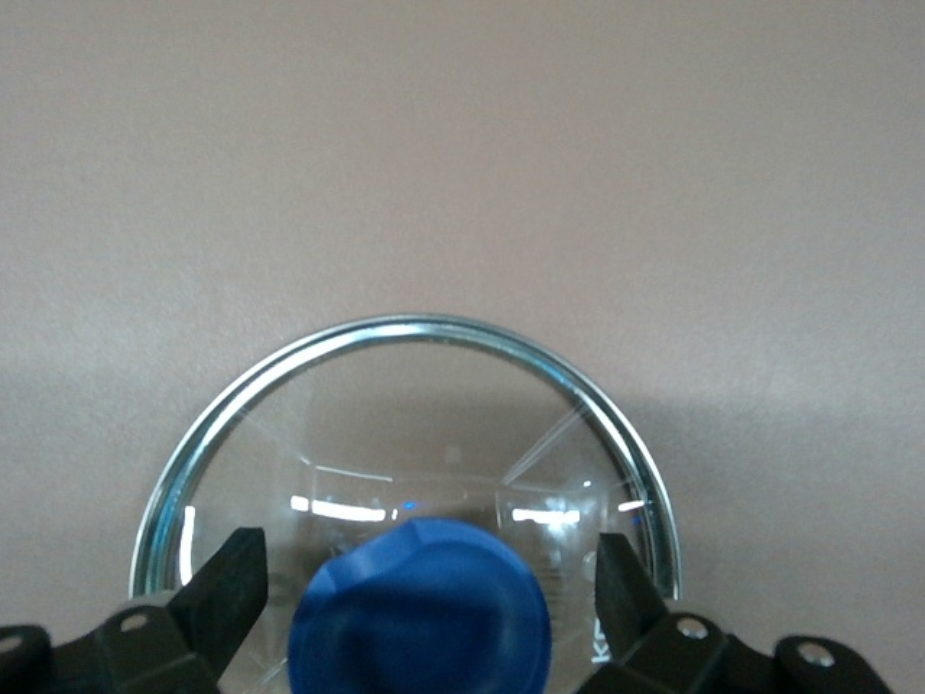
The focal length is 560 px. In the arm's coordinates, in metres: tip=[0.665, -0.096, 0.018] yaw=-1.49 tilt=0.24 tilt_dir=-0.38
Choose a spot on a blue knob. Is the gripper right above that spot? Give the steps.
Blue knob: pixel (421, 612)
Going straight down, the gripper lands at: (431, 565)
Error right in the picture ≈ -0.004 m
Error up in the picture ≈ -0.003 m
Picture right, in the arm's axes = (cos(yaw), sin(yaw)) = (cos(-1.49), sin(-1.49)) = (0.081, -0.997)
Picture up, in the arm's axes = (-sin(yaw), cos(yaw)) = (0.997, 0.081)
Move = error right * picture right + error up * picture up = -0.004 * (0.081, -0.997) + (-0.003) * (0.997, 0.081) = (-0.003, 0.004) m
Target = tip + move = (0.665, -0.096) + (-0.003, 0.004) = (0.662, -0.092) m
Length of the move = sqrt((-0.003)^2 + 0.004^2) = 0.005 m
Lined up (within 0.02 m)? 0.005 < 0.02, so yes
